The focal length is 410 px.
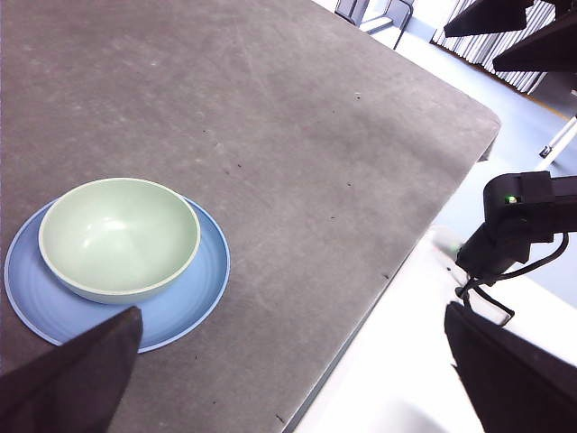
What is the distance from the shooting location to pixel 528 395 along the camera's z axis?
0.275ft

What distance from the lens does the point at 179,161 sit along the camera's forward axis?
0.544 m

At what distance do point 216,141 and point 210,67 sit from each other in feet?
0.667

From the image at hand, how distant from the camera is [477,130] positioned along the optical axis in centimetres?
85.0

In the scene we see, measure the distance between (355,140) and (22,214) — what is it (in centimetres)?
49.0

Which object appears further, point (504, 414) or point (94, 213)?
point (94, 213)

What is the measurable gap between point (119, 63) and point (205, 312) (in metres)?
0.464

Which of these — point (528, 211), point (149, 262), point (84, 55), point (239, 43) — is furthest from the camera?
point (239, 43)

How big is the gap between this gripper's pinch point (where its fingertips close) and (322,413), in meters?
0.303

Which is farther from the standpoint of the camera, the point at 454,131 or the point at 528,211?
the point at 454,131

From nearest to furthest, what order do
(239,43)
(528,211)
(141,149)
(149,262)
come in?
(149,262), (528,211), (141,149), (239,43)

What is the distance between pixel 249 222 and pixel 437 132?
47.5 cm

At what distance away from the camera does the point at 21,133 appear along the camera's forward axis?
50.1cm

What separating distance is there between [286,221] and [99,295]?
0.238 m

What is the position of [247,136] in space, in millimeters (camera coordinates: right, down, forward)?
(-73, -122, 622)

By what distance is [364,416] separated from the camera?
1.285ft

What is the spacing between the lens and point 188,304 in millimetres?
409

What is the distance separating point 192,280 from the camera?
42.4 centimetres

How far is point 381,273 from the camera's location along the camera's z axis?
0.513 m

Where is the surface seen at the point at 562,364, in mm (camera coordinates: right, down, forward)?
(55, 30, 84)

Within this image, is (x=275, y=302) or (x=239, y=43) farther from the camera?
(x=239, y=43)

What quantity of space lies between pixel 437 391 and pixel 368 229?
21.7 cm

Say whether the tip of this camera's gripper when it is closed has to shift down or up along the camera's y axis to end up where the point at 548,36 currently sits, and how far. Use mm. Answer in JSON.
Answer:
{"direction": "up", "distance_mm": 147}

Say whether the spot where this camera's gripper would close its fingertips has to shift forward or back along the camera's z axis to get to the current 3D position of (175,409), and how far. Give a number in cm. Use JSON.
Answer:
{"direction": "forward", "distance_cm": 22.5}

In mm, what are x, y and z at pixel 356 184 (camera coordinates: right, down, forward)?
(93, -49, 621)

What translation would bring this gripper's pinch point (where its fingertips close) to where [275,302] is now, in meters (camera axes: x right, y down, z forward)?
(-0.023, 0.063, 0.320)

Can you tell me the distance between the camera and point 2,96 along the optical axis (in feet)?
1.748
